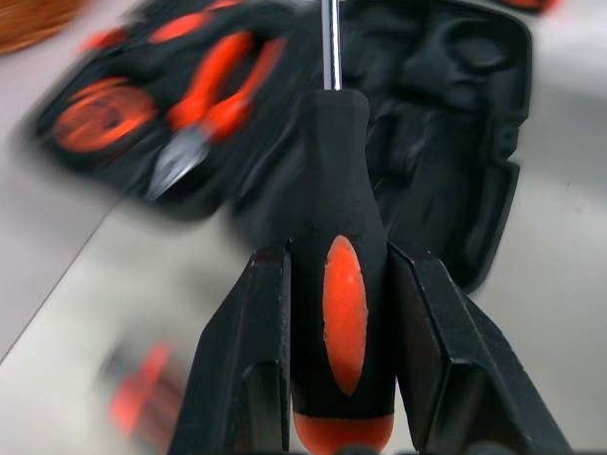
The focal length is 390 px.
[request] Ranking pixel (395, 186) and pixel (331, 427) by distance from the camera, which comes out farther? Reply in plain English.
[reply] Looking at pixel (395, 186) and pixel (331, 427), the one further back is pixel (395, 186).
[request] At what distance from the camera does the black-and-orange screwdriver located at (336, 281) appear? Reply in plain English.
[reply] Relative to the camera, the black-and-orange screwdriver located at (336, 281) sits at a depth of 7.5 centimetres.
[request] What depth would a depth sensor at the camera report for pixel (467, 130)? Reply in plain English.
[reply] From the viewpoint of this photo, pixel (467, 130) is 23.0 centimetres away.
